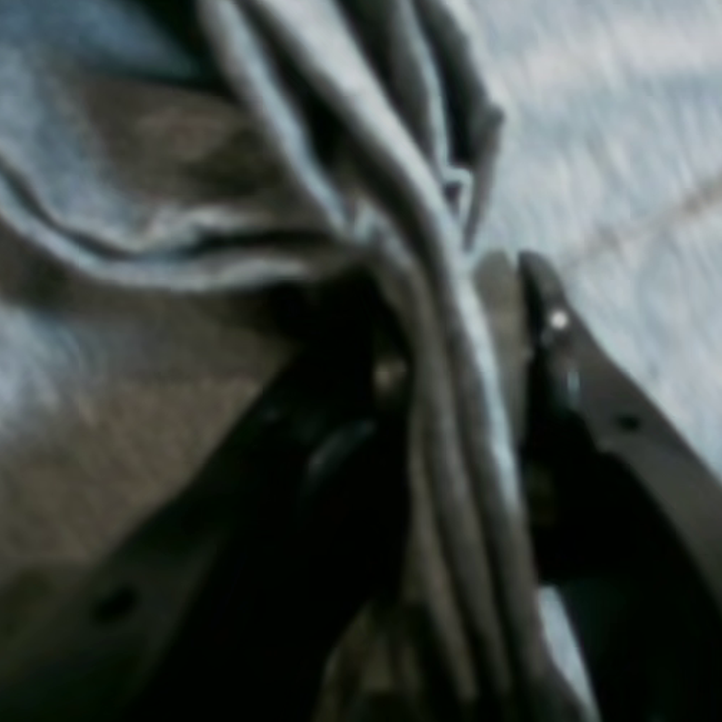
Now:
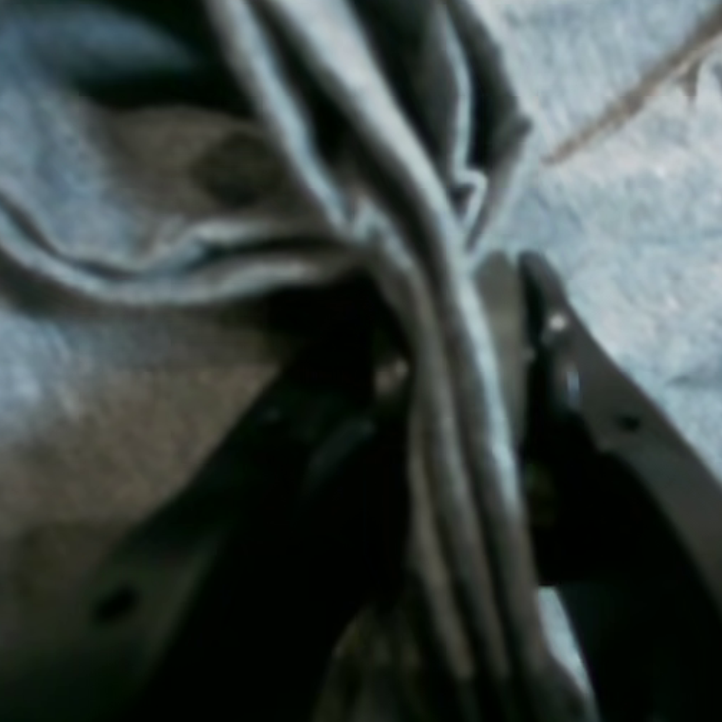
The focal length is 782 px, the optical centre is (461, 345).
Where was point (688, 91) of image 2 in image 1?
out of view
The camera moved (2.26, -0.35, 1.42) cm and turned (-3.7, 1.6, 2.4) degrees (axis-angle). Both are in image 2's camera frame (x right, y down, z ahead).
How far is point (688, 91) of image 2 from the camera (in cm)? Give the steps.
Same point in image 1: out of view, so can't triangulate
Estimated depth ≈ 13.3 cm
